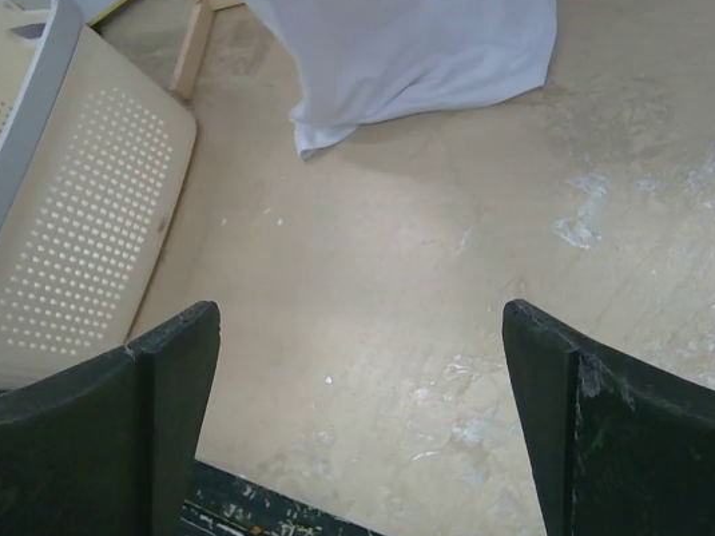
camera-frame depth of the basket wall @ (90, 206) 485 millimeters.
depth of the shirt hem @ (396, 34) 428 millimeters.
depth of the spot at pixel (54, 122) 442 millimeters.
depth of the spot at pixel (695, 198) 357 millimeters.
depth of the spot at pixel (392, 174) 475 millimeters.
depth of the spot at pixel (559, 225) 394 millimeters.
